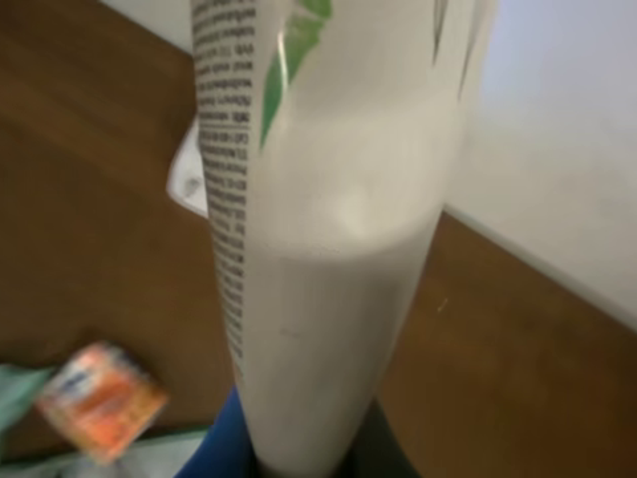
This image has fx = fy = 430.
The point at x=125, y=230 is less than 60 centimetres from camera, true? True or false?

true

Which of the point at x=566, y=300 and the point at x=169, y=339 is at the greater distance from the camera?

point at x=566, y=300

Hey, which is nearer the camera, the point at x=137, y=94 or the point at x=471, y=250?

point at x=137, y=94

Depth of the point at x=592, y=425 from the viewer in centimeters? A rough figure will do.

46

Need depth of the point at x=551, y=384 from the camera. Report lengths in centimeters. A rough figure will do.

46

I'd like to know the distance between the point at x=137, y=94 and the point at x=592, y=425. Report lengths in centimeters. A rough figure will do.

57

